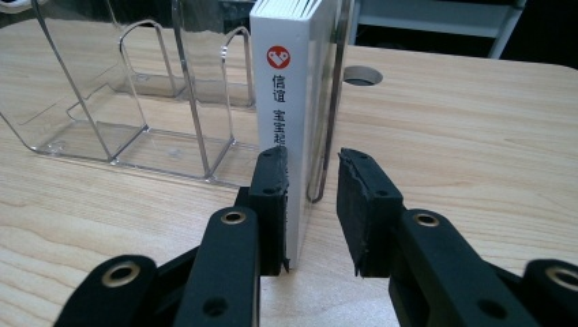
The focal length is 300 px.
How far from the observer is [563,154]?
0.783ft

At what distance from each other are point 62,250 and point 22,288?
2.4 cm

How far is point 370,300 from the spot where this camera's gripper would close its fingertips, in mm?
85

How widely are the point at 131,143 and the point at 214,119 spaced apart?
8.9 centimetres

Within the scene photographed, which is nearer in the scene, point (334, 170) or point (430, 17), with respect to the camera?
point (334, 170)

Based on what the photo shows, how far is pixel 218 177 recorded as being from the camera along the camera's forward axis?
217mm

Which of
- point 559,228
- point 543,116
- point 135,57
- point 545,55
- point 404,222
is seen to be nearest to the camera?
point 404,222

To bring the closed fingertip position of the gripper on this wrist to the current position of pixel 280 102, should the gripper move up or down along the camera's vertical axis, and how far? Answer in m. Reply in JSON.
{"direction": "up", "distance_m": 0.025}

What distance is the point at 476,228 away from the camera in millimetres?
187

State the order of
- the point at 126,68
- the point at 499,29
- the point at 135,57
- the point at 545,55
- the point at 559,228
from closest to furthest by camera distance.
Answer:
the point at 559,228
the point at 126,68
the point at 135,57
the point at 499,29
the point at 545,55

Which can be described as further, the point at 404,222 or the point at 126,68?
the point at 126,68

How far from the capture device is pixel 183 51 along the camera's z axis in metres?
0.15

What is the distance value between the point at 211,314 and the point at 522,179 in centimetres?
25.3

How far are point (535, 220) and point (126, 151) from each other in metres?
0.30

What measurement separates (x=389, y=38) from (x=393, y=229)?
6.628 ft

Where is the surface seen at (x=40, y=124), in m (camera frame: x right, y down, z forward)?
(-0.204, -0.032, 0.242)

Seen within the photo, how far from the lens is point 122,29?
212 mm

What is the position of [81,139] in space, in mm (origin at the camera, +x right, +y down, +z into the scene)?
(-178, -20, 252)

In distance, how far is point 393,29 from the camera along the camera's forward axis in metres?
1.78

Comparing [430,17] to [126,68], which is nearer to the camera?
[126,68]

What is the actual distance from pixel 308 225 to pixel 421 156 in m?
0.12

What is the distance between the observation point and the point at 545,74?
0.34m

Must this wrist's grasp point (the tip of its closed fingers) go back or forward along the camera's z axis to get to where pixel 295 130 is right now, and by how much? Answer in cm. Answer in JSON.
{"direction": "back", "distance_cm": 1.8}

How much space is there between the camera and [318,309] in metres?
0.15

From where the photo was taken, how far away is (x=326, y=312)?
150 millimetres

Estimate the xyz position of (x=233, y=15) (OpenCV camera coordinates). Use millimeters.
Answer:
(-39, -104, 208)

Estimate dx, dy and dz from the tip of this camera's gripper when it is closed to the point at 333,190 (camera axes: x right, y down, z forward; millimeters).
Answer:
(23, 13, 99)
